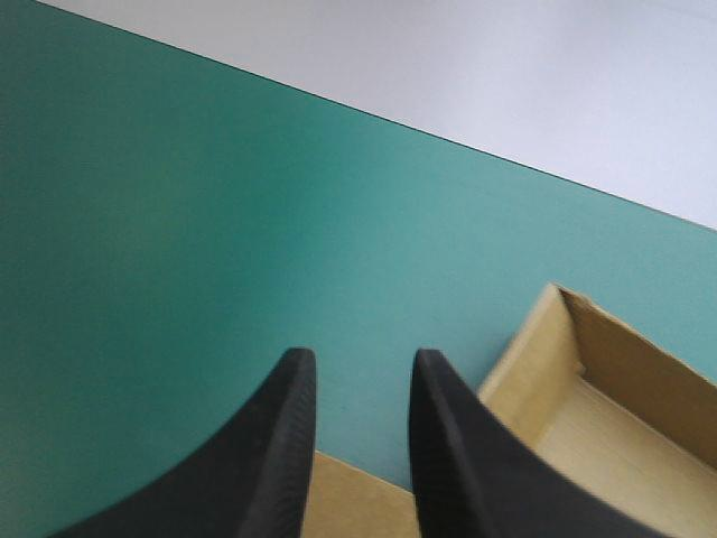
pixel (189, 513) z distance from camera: 6.2 cm
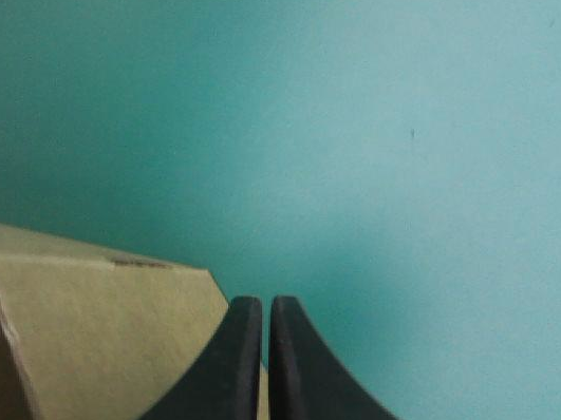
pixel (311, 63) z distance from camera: 27.9 cm
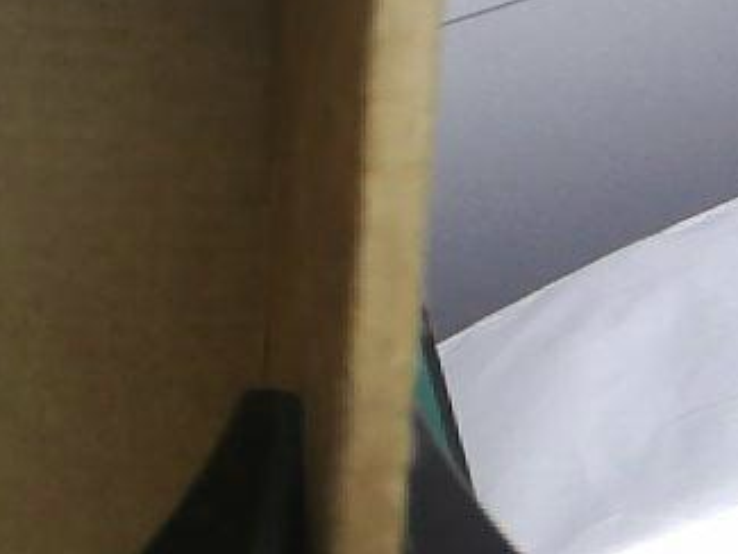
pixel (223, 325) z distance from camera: 15.7 cm
